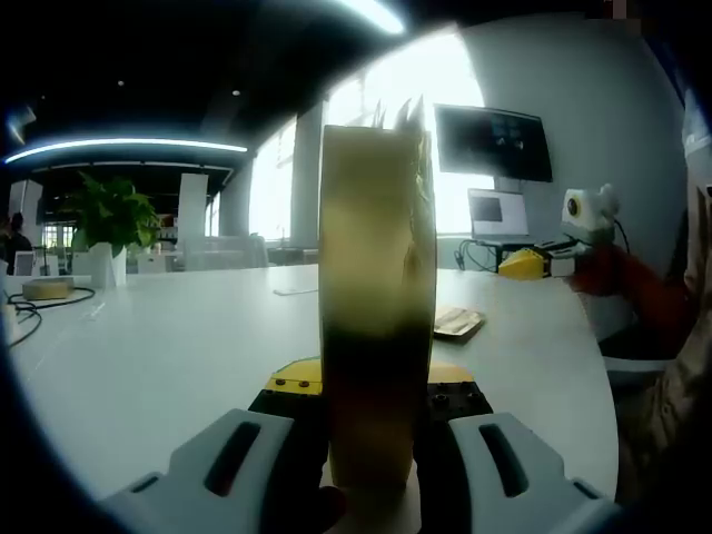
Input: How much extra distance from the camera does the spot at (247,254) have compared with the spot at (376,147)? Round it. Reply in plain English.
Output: In this image, the spot at (247,254) is behind the spot at (376,147) by roughly 103 cm.
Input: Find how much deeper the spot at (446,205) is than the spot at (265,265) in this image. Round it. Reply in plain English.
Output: Along the optical axis, the spot at (446,205) is offset behind the spot at (265,265) by 45 cm.
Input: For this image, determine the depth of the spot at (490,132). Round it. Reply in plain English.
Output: Relative to the camera, the spot at (490,132) sits at a depth of 93 cm.
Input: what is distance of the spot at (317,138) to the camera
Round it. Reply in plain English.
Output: The camera is separated from the spot at (317,138) by 258 cm.
